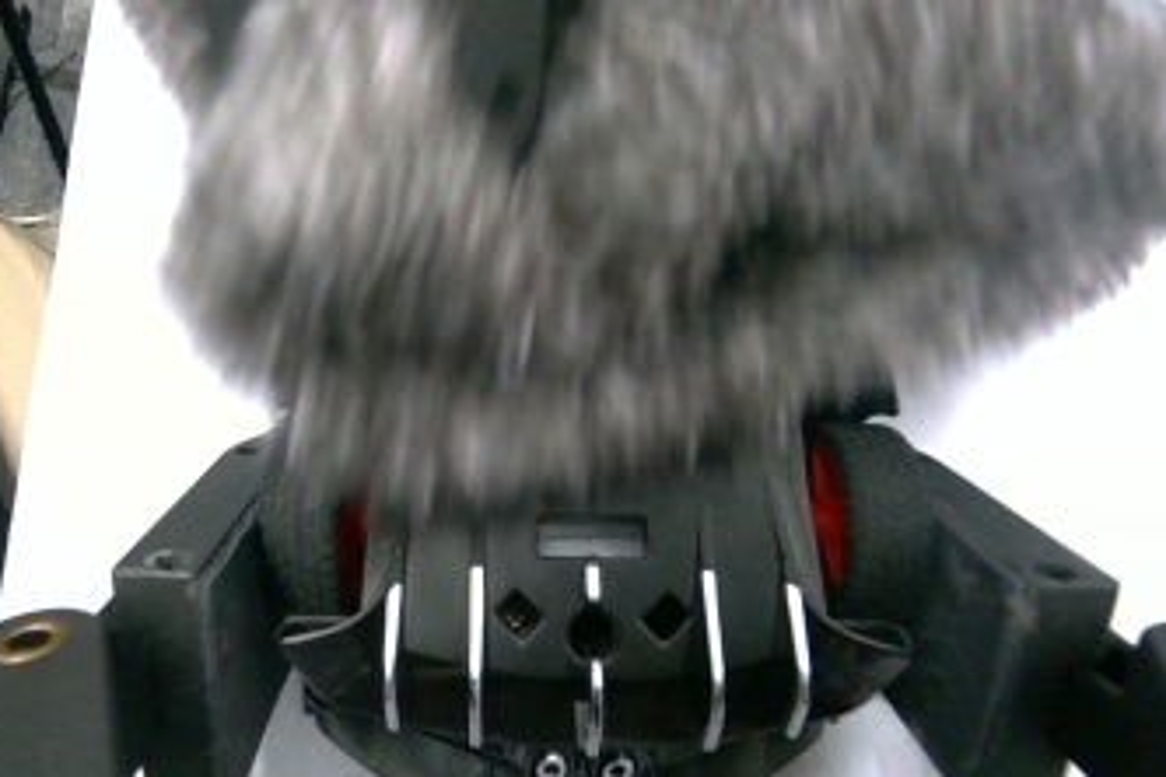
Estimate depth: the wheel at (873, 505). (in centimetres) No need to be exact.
Roughly 7 centimetres.

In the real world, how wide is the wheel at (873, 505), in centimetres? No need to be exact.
Somewhere near 1 centimetre.

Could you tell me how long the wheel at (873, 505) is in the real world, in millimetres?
That's around 20 millimetres.

